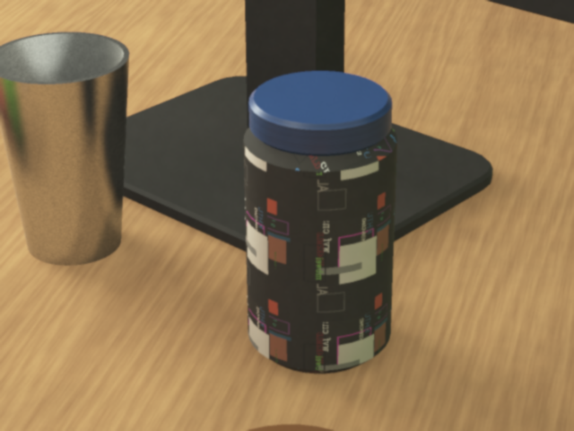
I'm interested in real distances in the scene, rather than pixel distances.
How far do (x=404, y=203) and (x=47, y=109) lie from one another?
209mm

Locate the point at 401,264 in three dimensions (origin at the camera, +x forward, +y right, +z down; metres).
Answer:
(0.736, 0.060, 0.026)

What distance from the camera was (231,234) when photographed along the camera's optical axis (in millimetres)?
749

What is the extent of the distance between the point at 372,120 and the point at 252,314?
0.379 ft

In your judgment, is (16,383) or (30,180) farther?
(30,180)

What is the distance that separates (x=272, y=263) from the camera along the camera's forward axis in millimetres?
622

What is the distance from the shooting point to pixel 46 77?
0.74m

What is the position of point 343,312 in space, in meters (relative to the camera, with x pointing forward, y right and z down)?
(0.626, 0.025, 0.043)

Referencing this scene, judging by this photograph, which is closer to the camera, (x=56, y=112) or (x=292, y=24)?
(x=56, y=112)

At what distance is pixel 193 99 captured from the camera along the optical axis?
0.91 meters

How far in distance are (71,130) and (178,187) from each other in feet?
0.38

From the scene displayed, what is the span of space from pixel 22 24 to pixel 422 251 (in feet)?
1.46

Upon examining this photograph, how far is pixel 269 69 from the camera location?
816 millimetres

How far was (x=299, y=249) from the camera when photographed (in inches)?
24.05

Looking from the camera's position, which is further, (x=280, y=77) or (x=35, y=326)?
(x=35, y=326)

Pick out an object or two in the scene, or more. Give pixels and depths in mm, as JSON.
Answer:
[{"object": "jar", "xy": [319, 220], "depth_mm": 603}]

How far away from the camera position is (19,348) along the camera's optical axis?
66.8 cm

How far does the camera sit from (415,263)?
0.74 metres
